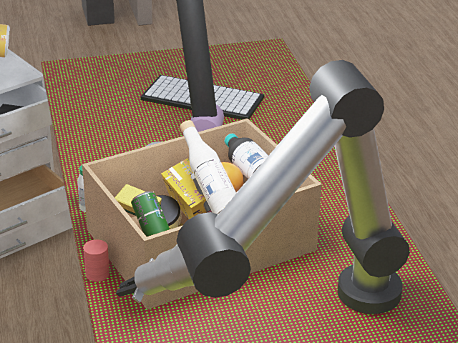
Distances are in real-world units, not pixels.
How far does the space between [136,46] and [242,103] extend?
1839 mm

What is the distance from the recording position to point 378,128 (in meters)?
3.887

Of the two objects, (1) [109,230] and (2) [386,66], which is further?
(2) [386,66]

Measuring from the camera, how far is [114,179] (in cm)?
220.1

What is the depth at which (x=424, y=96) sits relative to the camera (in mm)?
4100

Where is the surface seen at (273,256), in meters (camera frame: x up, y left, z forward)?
(-0.177, -0.093, 2.136)

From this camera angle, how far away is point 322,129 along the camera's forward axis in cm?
173.8

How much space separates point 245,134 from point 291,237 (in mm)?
306

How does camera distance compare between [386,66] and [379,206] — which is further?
[386,66]

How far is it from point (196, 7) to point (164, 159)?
335mm

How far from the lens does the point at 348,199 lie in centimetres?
191.5

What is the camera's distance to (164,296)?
2032 millimetres

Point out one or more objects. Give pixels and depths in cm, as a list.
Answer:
- keyboard [225, 97]: 270.9 cm

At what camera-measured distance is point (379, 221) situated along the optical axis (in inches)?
75.85

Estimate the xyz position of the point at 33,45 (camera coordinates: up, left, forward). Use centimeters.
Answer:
(54.4, 83.9, 443.3)

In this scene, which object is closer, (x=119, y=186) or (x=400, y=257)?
(x=400, y=257)

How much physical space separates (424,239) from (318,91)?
1.634 meters

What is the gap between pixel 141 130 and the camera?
259.6 cm
